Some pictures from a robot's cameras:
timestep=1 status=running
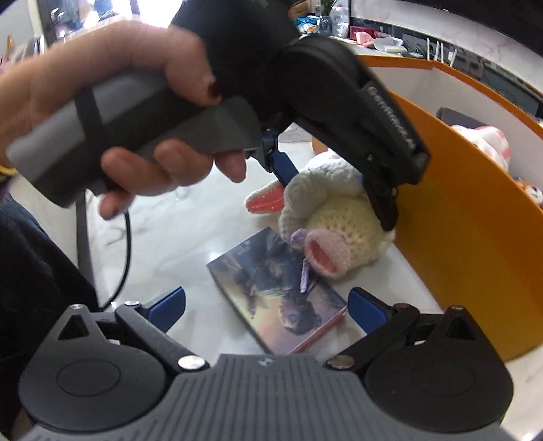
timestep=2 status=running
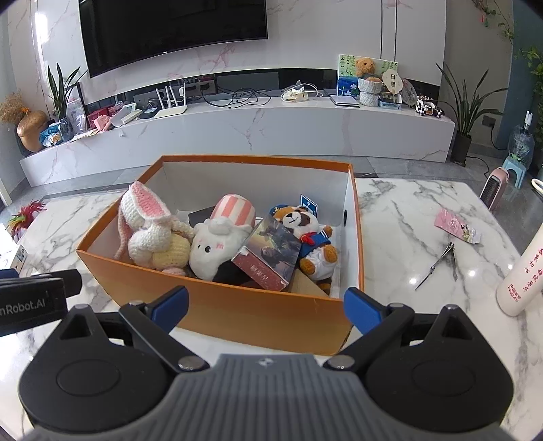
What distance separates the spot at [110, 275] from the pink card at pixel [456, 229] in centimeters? 54.4 centimetres
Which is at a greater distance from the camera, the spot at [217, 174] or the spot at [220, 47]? The spot at [220, 47]
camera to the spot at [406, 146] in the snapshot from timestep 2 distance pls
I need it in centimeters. 139.9 centimetres
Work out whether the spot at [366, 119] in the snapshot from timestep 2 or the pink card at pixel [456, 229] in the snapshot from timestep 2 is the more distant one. The spot at [366, 119] in the snapshot from timestep 2
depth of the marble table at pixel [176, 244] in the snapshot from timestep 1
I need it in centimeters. 23.1 centimetres
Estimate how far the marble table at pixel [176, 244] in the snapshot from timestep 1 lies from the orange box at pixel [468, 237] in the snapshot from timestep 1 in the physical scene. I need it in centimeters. 24.2 centimetres
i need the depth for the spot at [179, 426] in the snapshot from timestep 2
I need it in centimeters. 3.5 centimetres
